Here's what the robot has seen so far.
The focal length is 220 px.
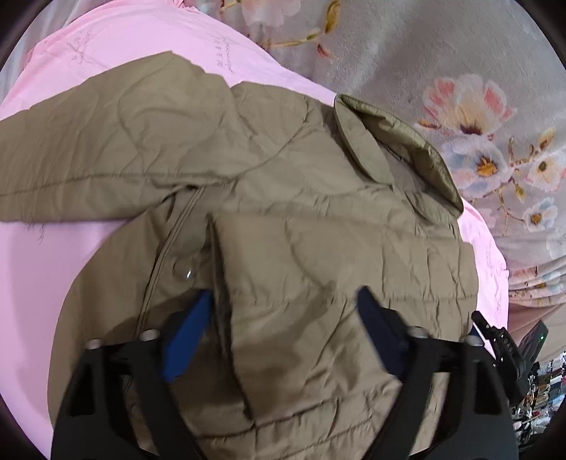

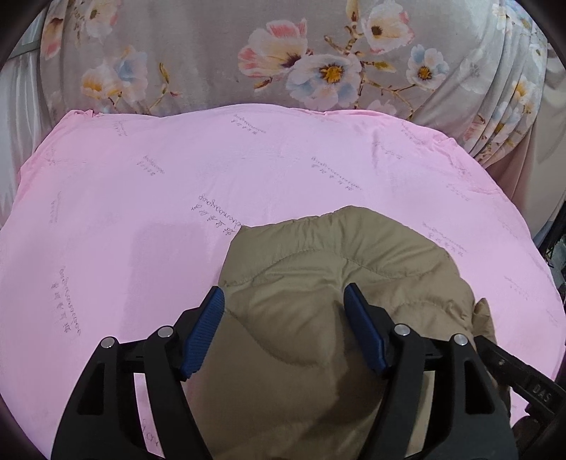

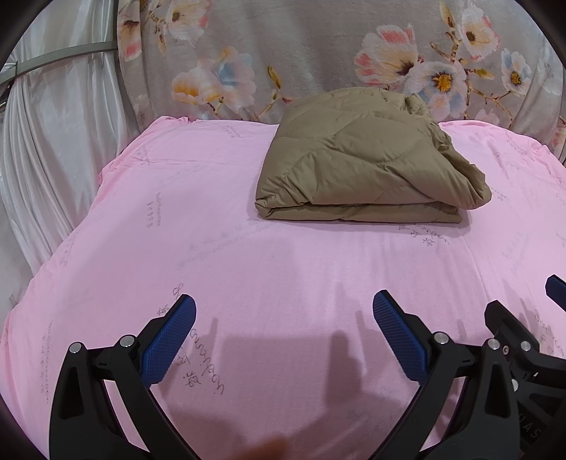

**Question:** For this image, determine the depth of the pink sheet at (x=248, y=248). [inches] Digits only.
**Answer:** 8.4

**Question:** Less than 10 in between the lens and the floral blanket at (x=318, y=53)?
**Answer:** no

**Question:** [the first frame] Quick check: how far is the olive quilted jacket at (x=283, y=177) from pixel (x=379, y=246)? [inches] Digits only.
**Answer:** 4.6

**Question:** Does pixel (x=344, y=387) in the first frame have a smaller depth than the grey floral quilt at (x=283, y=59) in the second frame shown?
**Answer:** yes

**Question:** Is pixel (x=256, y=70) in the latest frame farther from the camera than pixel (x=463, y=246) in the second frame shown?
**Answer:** yes

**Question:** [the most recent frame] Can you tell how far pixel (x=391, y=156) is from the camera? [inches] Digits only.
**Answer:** 6.8

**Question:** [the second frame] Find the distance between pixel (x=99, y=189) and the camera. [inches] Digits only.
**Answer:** 11.1

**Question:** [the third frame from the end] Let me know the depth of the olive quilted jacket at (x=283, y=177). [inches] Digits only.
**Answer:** 7.2

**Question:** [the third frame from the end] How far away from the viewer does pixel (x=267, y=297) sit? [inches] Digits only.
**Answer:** 5.1

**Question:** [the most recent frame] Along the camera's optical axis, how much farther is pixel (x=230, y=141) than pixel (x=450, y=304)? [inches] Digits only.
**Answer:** 12.3

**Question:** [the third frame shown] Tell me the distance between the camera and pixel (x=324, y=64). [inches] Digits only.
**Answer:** 16.6

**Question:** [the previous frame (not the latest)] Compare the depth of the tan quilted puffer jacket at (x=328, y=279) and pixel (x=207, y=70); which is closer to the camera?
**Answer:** tan quilted puffer jacket at (x=328, y=279)

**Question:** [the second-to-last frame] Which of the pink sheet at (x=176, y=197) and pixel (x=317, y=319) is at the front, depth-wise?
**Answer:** pixel (x=317, y=319)

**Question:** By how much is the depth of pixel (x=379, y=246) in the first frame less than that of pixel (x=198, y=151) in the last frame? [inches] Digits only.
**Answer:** 7.9

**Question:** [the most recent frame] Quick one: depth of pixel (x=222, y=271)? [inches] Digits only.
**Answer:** 7.6

